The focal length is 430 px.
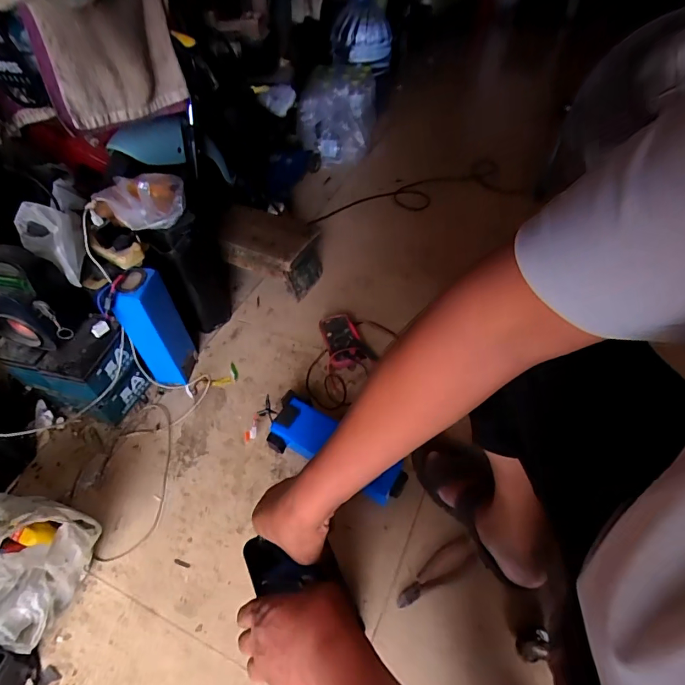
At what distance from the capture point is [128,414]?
0.953m

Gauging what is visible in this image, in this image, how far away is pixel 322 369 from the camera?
101.6 centimetres

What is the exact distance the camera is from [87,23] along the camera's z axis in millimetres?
701

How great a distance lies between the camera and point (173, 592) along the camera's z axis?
721mm

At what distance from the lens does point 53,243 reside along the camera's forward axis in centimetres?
79.7

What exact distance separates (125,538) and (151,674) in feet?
0.712

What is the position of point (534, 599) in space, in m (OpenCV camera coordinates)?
(0.310, 0.416, 0.696)

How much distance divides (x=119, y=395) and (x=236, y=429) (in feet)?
0.859

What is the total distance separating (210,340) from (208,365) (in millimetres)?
76

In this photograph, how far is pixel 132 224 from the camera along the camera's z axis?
0.860 meters

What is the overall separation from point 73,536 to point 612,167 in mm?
725

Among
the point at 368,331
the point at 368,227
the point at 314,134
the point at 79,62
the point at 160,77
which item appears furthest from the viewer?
the point at 314,134

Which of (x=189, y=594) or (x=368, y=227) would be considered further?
(x=368, y=227)

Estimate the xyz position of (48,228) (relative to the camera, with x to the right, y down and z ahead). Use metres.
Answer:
(-0.538, -0.209, 0.788)

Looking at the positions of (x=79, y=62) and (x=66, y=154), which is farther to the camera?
(x=66, y=154)

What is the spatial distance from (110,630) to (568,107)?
1674 millimetres

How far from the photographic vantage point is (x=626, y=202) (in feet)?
0.643

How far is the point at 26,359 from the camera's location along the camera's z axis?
0.823 m

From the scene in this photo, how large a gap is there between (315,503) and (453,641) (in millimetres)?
470

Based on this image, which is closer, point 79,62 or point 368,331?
point 79,62

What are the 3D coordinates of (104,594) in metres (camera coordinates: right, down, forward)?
(-0.402, 0.425, 0.727)

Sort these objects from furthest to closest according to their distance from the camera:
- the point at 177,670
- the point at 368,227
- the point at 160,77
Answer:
1. the point at 368,227
2. the point at 160,77
3. the point at 177,670

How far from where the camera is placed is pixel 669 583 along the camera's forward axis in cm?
18.1
